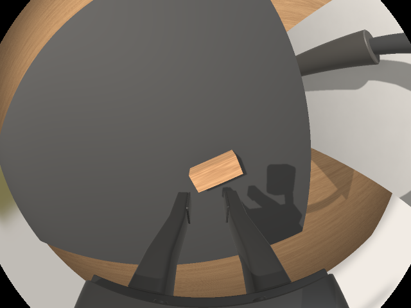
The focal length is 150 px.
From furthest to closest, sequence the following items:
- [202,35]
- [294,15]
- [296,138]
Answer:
[294,15]
[296,138]
[202,35]

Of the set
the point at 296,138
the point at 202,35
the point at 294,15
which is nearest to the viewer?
the point at 202,35

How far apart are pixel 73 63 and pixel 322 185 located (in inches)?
62.52

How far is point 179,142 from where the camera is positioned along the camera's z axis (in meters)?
0.180

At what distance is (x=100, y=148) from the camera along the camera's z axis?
178 millimetres

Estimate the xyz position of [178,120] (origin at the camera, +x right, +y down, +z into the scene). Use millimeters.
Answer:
(-33, -41, 171)

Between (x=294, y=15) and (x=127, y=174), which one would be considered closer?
(x=127, y=174)

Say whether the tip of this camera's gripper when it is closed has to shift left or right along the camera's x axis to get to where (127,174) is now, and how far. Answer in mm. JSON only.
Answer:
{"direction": "left", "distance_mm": 117}

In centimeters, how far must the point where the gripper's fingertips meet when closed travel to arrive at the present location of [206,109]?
10.7

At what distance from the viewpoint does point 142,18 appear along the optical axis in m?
0.123

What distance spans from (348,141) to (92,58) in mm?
740

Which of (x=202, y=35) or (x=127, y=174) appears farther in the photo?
(x=127, y=174)

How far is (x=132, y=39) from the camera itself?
0.133 metres

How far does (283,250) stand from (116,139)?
1.880 m

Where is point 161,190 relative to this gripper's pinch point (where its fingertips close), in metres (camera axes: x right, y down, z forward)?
(-0.065, 0.017, 0.091)

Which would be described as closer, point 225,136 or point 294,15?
point 225,136

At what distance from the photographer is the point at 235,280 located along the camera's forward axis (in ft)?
4.754

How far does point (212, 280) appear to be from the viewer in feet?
4.618

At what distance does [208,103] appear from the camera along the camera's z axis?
16.6 cm

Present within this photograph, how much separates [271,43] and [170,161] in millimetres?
213

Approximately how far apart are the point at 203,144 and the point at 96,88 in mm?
176

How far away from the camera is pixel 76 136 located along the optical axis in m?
0.170

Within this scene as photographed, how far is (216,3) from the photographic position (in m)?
0.120

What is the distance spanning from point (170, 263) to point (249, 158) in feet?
0.532

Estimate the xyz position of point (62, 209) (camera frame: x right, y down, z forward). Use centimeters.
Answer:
(-36.9, 14.3, 22.1)

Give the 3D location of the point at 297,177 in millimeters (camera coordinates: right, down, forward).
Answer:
(149, 38, 202)
